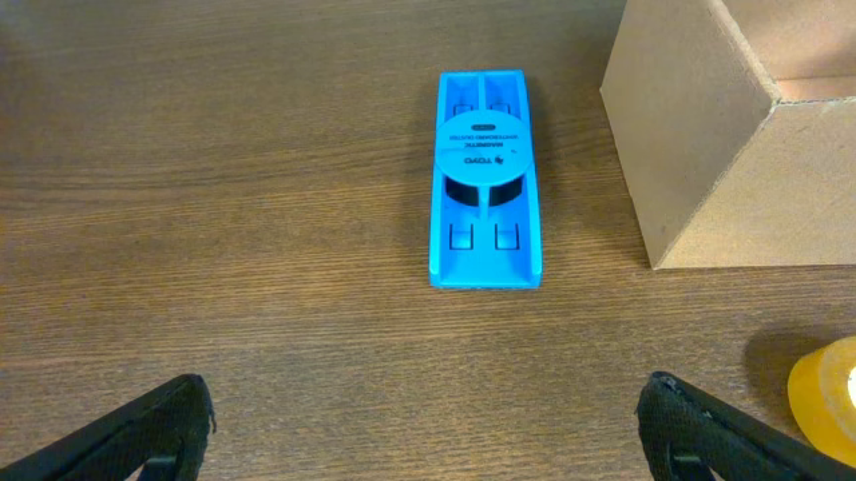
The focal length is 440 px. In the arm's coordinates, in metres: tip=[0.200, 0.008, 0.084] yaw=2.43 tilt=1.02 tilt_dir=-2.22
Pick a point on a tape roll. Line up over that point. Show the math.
Tape roll: pixel (829, 389)
Going straight down, the gripper lands at: (449, 449)
Error right in the picture ≈ 0.142 m
Error up in the picture ≈ 0.016 m
Picture right, in the arm's axes = (cos(yaw), sin(yaw)) = (cos(2.43), sin(2.43)) = (-0.757, 0.653)
Picture up, in the arm's axes = (-sin(yaw), cos(yaw)) = (-0.653, -0.757)
Move = error right * picture right + error up * picture up = 0.142 * (-0.757, 0.653) + 0.016 * (-0.653, -0.757) = (-0.118, 0.081) m
Target = tip + move = (0.200, 0.008) + (-0.118, 0.081) = (0.082, 0.089) m
Length of the move = sqrt((-0.118)^2 + 0.081^2) = 0.143 m
Lined up to begin with (within 0.02 m)? 0.143 >= 0.02, so no
